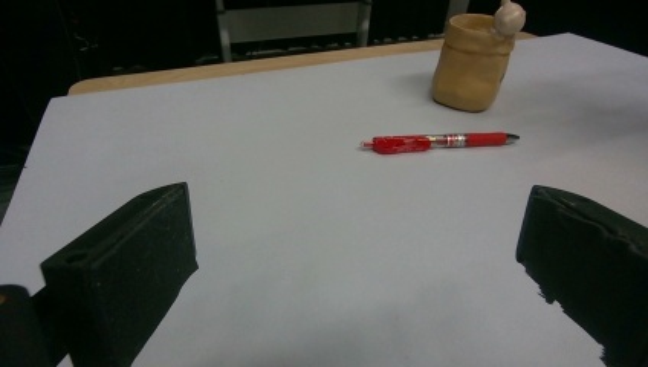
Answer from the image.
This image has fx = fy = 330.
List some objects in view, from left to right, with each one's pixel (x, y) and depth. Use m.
red pen: [414, 142]; 0.288 m
brown clay cup: [471, 68]; 0.329 m

